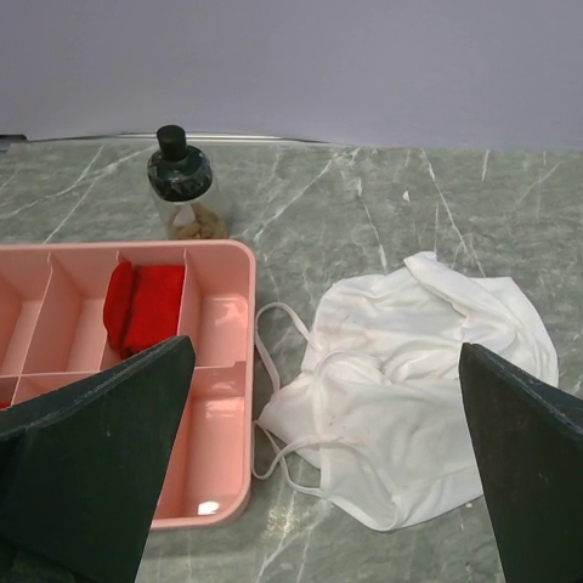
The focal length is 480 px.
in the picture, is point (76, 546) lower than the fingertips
Yes.
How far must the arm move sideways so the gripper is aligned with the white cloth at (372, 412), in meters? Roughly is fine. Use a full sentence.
The lateral offset of the white cloth at (372, 412) from the gripper fingertips is 0.03 m right.
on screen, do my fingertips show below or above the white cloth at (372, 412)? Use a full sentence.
The fingertips appear above the white cloth at (372, 412) in the picture.
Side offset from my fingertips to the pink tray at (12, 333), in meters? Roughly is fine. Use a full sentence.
For the fingers to line up with the pink tray at (12, 333), the hand should shift 0.31 m left.
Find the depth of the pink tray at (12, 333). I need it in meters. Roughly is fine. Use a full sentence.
The estimated depth of the pink tray at (12, 333) from the camera is 0.45 m.
